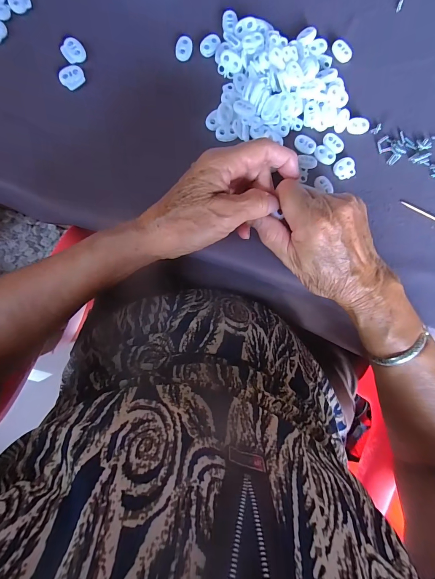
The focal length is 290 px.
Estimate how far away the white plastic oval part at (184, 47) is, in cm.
28.6
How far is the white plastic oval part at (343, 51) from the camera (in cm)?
30.0
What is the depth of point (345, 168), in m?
0.29
